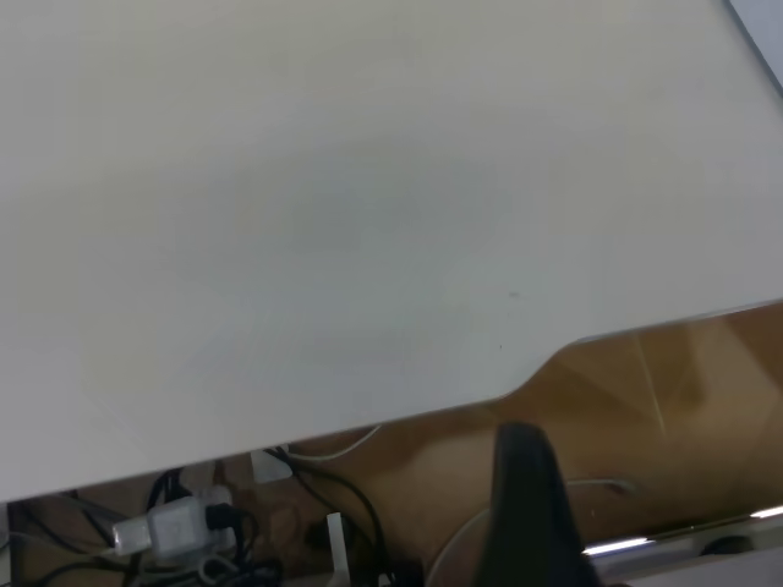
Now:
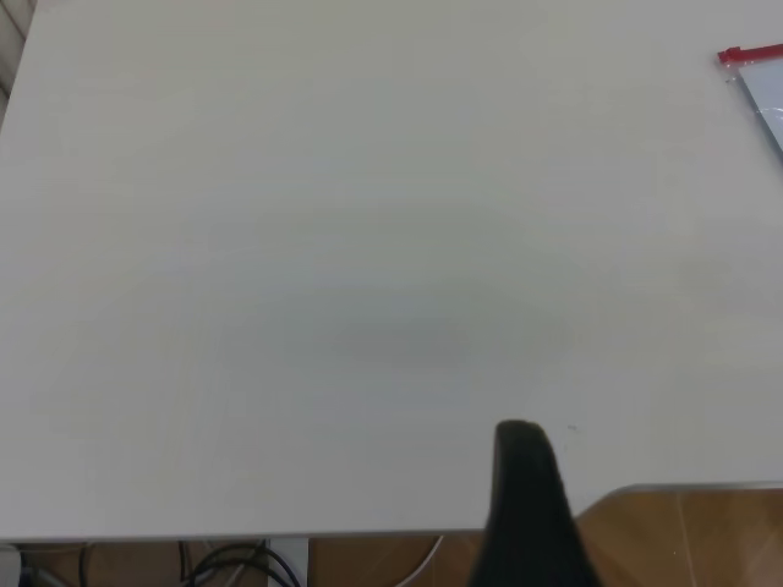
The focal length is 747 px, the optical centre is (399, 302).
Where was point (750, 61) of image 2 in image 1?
out of view
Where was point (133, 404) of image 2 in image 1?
[58, 351]
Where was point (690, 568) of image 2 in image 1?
[643, 362]
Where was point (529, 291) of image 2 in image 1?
[451, 156]
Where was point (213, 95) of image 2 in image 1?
out of view
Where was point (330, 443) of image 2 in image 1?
[273, 355]
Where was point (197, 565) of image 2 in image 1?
hidden
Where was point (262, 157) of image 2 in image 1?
[132, 47]
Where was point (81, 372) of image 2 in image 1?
out of view
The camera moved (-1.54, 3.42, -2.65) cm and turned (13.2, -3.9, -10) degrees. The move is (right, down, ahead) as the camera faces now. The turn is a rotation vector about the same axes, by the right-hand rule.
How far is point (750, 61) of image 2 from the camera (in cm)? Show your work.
In image 1: out of view, so can't triangulate
Estimated depth ≈ 59.0 cm
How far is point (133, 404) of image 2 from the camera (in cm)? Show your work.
In image 1: (58, 351)
Lens distortion: small
Without the rotation = (58, 351) rotated by (-13.2, 3.9, 10) degrees = (89, 468)
Parallax in y = 468 - 404 = 64 px
Pixels from centre = 468 - 302 = 166 px
Depth = (focal length × move down - pixels from centre × move ahead) / parallax = (747 × 3.42 - 166 × (-2.65)) / 64 = (2554.74 - (-439.9)) / 64 = 2994.64 / 64 = 46.8 cm
